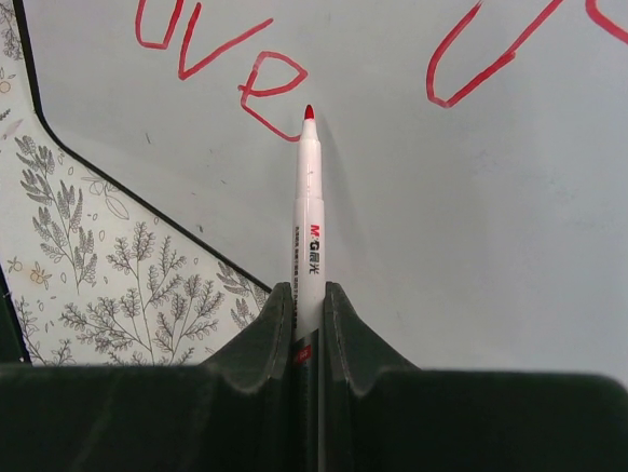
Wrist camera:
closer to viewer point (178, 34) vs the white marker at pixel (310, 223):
The white marker at pixel (310, 223).
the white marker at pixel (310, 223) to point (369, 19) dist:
67 mm.
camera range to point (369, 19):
133 mm.
